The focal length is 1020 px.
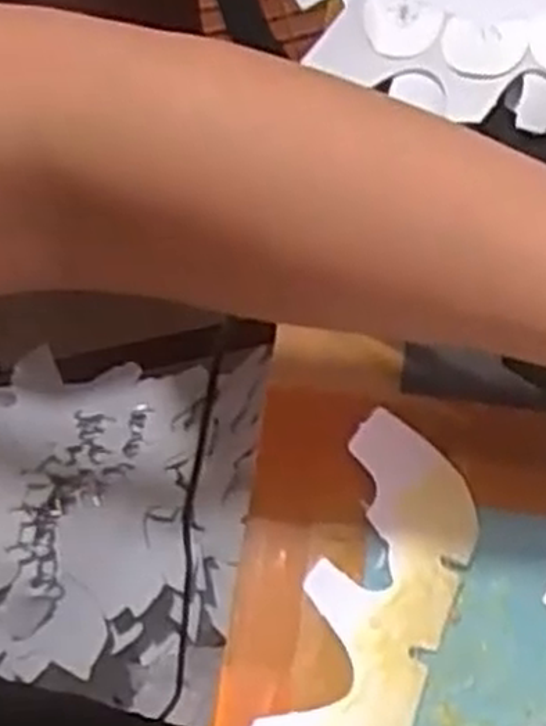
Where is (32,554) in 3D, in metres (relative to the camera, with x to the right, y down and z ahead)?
(-0.197, 0.159, 0.851)

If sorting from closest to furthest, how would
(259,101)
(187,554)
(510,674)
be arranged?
(259,101) → (510,674) → (187,554)

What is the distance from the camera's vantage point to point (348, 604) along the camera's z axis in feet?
1.15

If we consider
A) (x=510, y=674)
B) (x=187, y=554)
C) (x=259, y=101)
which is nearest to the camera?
(x=259, y=101)

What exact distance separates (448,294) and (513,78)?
0.20 m

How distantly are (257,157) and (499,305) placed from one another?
0.241 ft

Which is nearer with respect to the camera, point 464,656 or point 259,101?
point 259,101

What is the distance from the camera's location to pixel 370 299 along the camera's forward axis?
0.896 ft

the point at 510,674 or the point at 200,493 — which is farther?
the point at 200,493

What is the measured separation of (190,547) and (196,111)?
2.112 feet

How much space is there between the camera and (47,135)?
244mm

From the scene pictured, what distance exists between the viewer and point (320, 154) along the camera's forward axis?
0.818 feet

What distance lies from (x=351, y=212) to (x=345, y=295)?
2.7cm

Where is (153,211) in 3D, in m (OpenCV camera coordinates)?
(-0.029, -0.037, 0.257)

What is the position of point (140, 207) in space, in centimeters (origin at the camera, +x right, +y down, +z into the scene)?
(-3.2, -3.8, 25.6)

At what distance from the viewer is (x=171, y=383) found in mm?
931

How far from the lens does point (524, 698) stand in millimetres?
341

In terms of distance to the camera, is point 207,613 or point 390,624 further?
point 207,613

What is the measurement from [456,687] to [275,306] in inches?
6.06

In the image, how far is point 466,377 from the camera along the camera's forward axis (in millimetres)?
391

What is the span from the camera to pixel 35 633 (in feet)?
2.89

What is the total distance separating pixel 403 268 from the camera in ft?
0.86

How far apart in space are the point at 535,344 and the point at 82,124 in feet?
0.42
